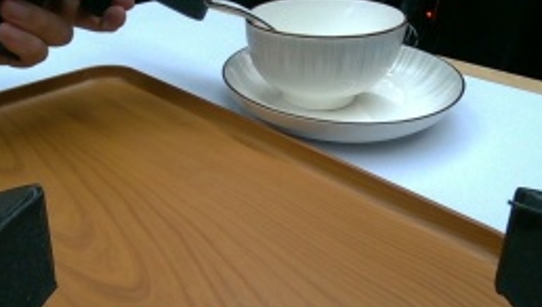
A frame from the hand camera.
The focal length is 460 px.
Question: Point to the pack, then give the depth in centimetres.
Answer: The camera can't see the pack from here.

Question: Locate the saucer and estimate the distance from the camera (centimetres).
Answer: <419, 89>, 39.1 cm

Question: please estimate depth for the spot at pixel <141, 156>
In centimetres, please.
Answer: That's 31.0 cm.

Question: Pick the nearer of the spot at pixel <225, 265> and the spot at pixel <101, 112>.
Answer: The spot at pixel <225, 265>, I think.

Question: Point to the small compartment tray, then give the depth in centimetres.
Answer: I can't spot any small compartment tray.

